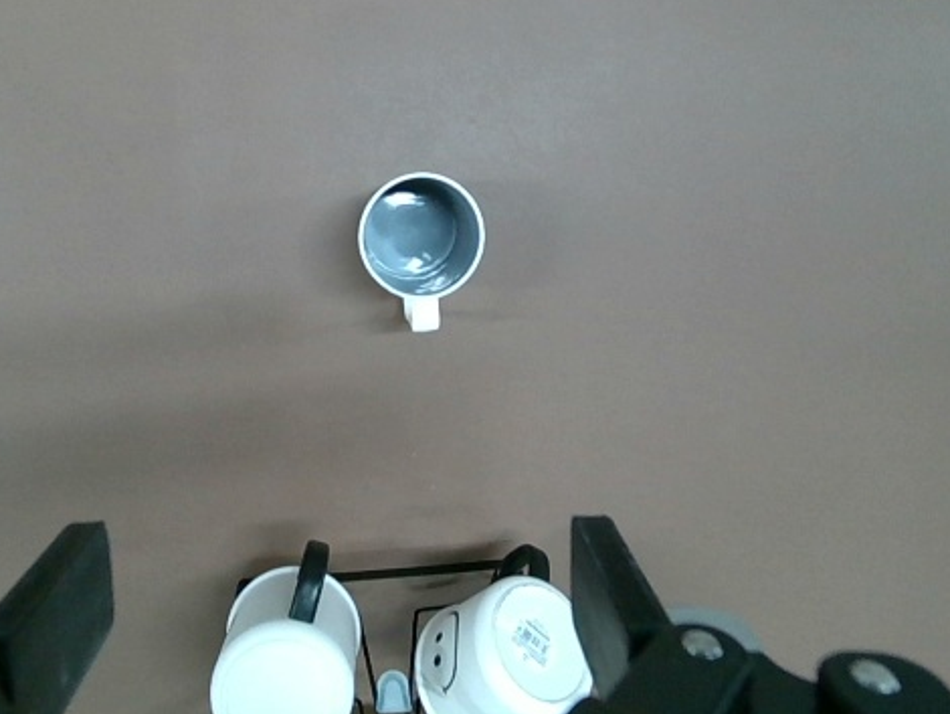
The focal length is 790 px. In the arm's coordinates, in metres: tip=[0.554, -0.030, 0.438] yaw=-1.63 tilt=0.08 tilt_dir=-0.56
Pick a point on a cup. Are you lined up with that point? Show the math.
Cup: pixel (421, 235)
Going straight down, the gripper lands at: (352, 298)
Gap right in the picture ≈ 0.053 m
Gap up in the picture ≈ 0.048 m
Picture right, in the arm's axes = (cos(yaw), sin(yaw)) = (cos(-1.63), sin(-1.63)) = (-0.059, -0.998)
Picture up, in the arm's axes = (-sin(yaw), cos(yaw)) = (0.998, -0.059)
Move = gap right * picture right + gap up * picture up = 0.053 * (-0.059, -0.998) + 0.048 * (0.998, -0.059) = (0.045, -0.056) m
Target = tip + move = (0.554, -0.030) + (0.045, -0.056) = (0.599, -0.086) m
Distance to move = sqrt(0.045^2 + (-0.056)^2) = 0.072 m
Lined up (within 0.02 m)? 0.072 >= 0.02, so no
